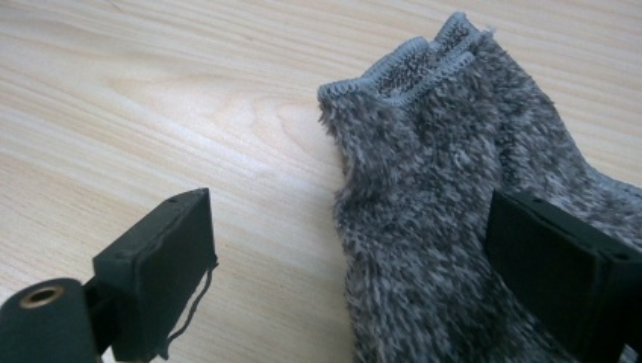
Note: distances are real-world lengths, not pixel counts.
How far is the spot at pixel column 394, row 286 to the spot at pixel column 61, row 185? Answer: About 14.3 centimeters.
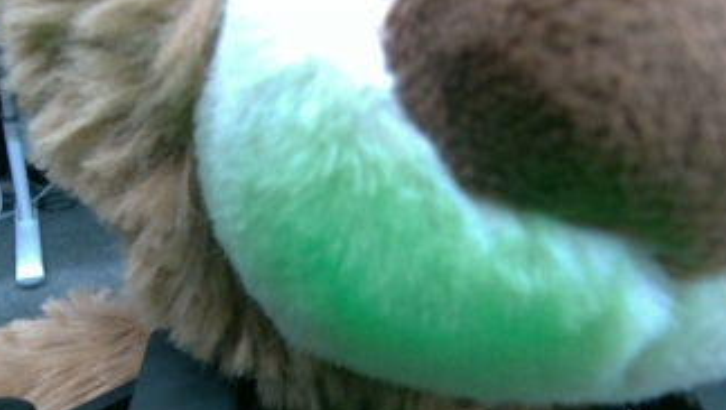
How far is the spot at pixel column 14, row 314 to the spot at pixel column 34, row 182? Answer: About 71.1 centimeters.
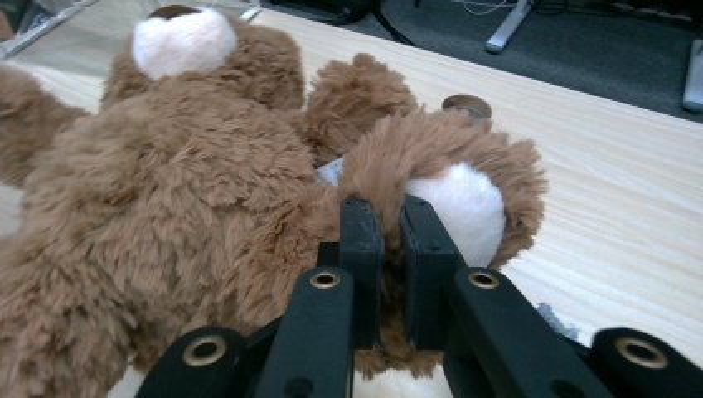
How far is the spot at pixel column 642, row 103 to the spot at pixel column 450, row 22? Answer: About 87.9 centimeters.
